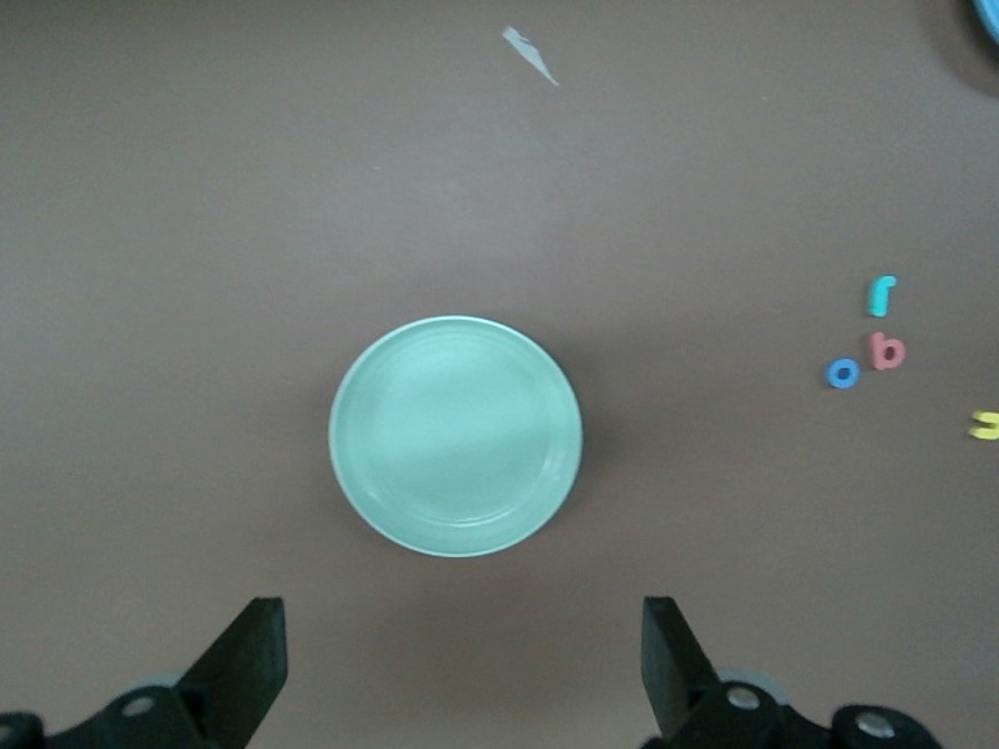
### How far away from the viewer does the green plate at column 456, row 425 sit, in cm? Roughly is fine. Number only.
50

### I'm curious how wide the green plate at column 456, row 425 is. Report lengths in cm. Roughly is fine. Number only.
20

